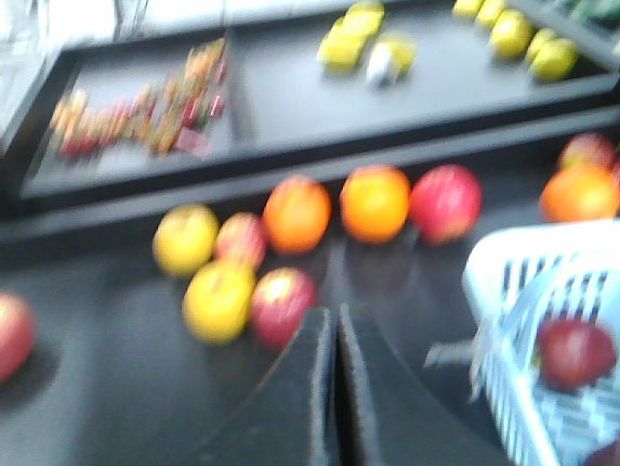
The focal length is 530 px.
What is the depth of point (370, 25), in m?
1.375
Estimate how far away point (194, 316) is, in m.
0.612
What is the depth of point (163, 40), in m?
1.412
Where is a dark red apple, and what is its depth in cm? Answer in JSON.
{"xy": [576, 349], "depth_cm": 50.7}
